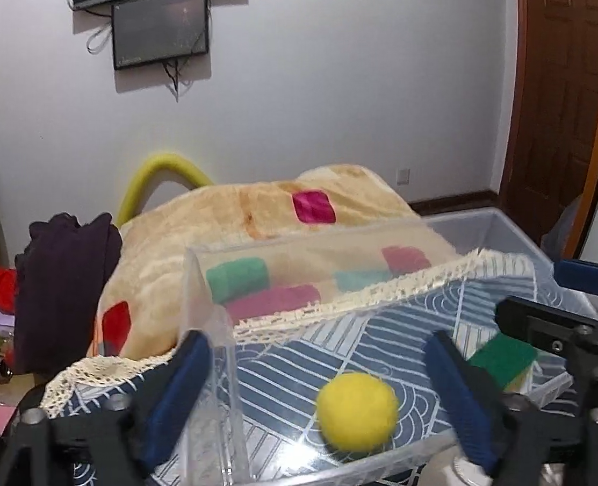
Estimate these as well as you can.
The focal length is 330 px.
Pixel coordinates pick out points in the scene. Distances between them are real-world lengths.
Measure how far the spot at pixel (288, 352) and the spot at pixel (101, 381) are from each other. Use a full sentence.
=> Measured in 3D, the distance from the spot at pixel (288, 352) to the spot at pixel (101, 381) is 156 millimetres.
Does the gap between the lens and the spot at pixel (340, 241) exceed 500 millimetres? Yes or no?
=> No
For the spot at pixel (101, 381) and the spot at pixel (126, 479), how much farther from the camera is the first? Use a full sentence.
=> The additional distance from the camera to the spot at pixel (101, 381), beyond the spot at pixel (126, 479), is 168 millimetres.
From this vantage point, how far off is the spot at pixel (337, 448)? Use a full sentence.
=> The spot at pixel (337, 448) appears at a camera distance of 159 millimetres.
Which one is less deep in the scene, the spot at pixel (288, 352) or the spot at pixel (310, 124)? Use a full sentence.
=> Of the spot at pixel (288, 352) and the spot at pixel (310, 124), nearest the camera position is the spot at pixel (288, 352).
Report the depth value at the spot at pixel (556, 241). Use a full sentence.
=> Judging by eye, the spot at pixel (556, 241) is 1347 millimetres from the camera.
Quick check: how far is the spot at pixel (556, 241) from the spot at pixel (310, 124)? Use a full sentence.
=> The distance from the spot at pixel (556, 241) to the spot at pixel (310, 124) is 1407 millimetres.
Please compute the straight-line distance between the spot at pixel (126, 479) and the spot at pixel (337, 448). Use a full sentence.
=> The vector from the spot at pixel (126, 479) to the spot at pixel (337, 448) has a length of 143 millimetres.
